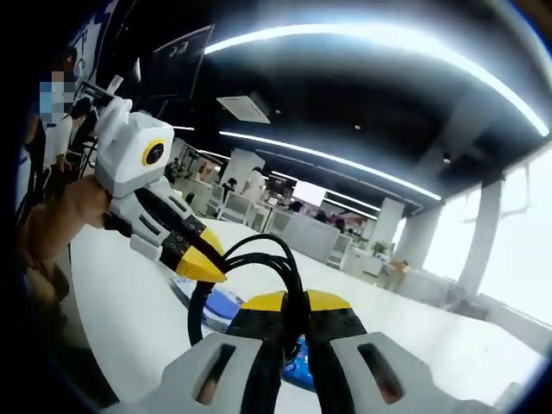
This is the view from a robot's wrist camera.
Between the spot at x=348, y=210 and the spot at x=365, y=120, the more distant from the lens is the spot at x=348, y=210.
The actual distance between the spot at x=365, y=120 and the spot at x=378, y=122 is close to 22cm.
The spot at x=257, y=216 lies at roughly 378cm from the camera.
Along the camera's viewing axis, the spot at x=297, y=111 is 310cm out.
